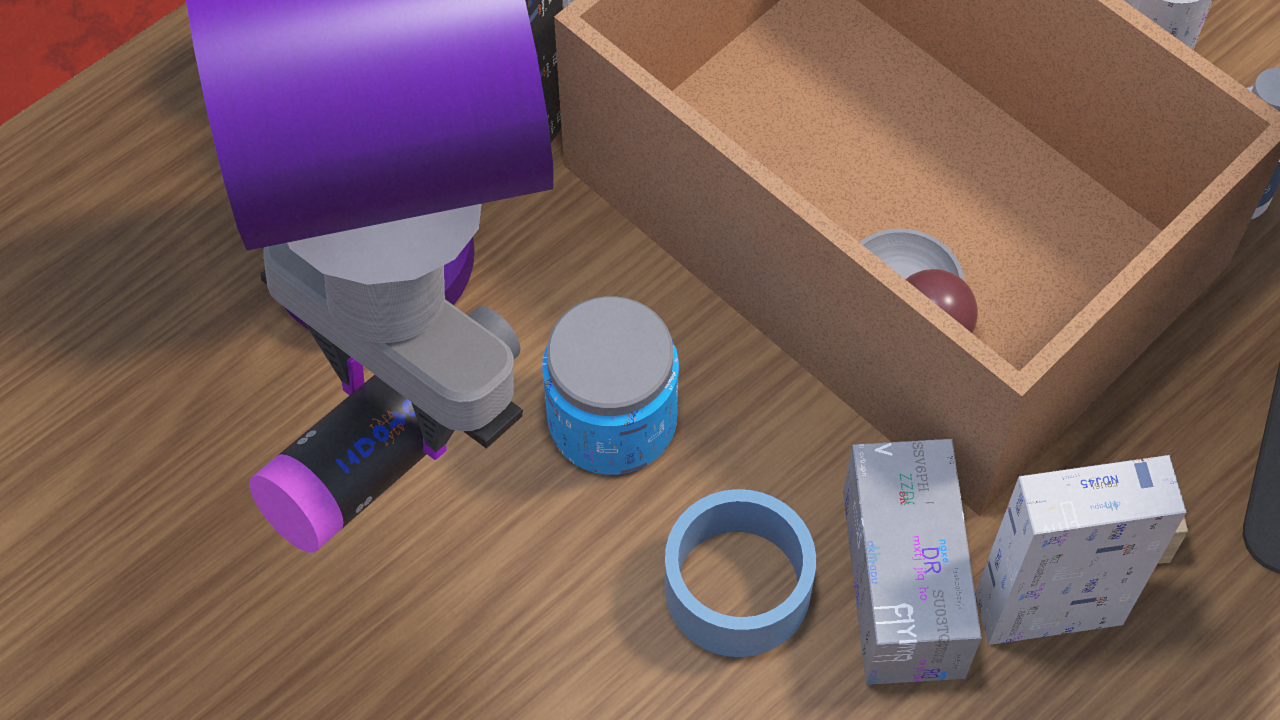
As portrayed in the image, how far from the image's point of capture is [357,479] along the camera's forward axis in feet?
2.980

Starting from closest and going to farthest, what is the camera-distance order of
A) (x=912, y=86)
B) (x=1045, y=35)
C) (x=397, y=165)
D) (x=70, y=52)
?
(x=397, y=165) → (x=1045, y=35) → (x=912, y=86) → (x=70, y=52)

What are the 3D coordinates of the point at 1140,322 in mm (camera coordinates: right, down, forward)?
(314, -24, 1306)

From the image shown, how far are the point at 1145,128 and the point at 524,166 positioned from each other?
2.359 feet

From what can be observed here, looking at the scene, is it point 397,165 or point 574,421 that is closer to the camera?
point 397,165

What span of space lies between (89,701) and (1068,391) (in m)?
0.629

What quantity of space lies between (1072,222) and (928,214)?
0.323ft

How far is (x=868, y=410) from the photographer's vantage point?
4.422 ft

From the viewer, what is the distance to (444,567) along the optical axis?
1.314m

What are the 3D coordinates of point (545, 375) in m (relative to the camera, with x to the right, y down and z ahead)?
(-0.059, 0.010, 1.289)

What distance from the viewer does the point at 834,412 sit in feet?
4.475

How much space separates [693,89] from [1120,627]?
0.482 meters

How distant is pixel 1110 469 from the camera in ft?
3.777

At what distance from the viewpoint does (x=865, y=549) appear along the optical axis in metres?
1.241

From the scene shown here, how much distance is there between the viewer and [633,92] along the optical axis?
129.2 cm

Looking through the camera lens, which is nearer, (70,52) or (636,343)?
(636,343)

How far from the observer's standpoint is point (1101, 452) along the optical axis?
1350mm
